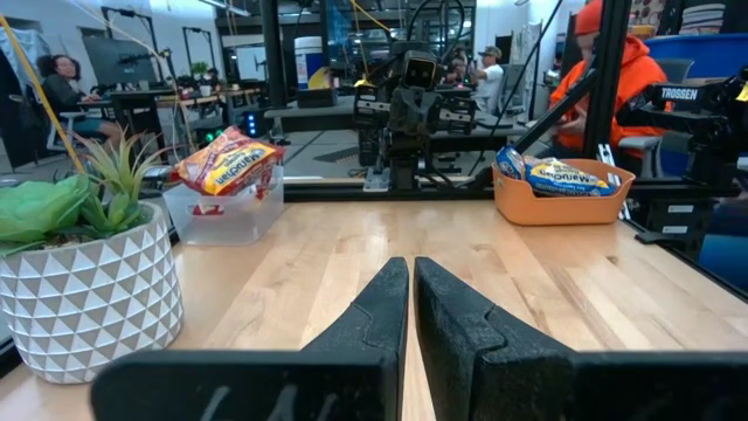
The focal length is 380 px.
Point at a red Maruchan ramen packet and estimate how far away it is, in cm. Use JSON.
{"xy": [231, 164], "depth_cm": 57.5}
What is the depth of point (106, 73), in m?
3.725
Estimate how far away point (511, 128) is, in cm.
116.6
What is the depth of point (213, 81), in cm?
486.9
